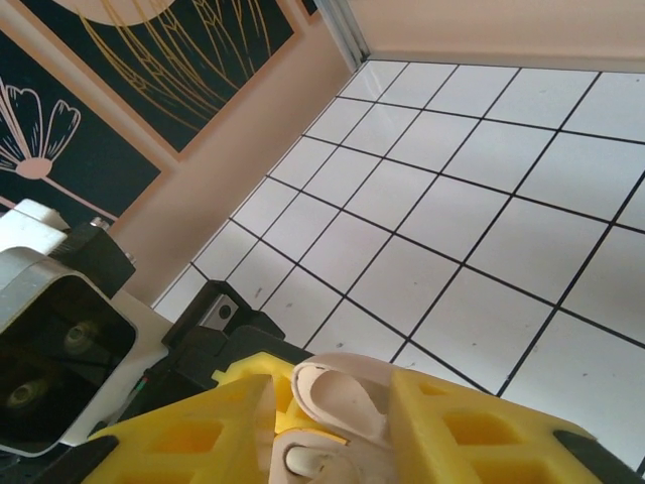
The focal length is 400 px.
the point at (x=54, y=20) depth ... 51.8 cm
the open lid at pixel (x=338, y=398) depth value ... 10.1 cm
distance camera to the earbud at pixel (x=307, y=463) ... 9.9 cm
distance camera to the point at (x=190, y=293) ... 63.0 cm
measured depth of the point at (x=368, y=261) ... 49.2 cm
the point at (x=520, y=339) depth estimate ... 35.8 cm
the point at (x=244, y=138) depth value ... 73.8 cm
